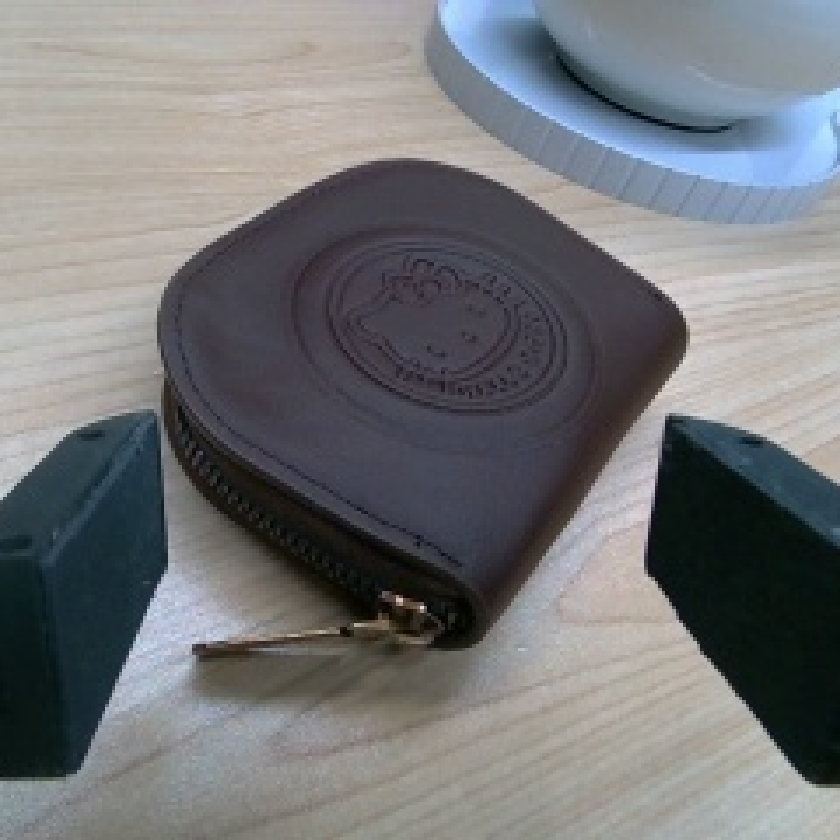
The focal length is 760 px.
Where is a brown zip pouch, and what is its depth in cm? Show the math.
Position in the image: (421, 355)
Endpoints: (205, 253), (570, 513)
Apparent size = √((570 − 205)² + (513 − 253)²) = 448 px
True size ≈ 8.5 cm
Depth = focal length × true size / apparent size = 760 × 8.5 / 448 = 14.4 cm
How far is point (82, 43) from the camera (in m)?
0.246
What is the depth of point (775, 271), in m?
0.247
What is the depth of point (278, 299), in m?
0.147
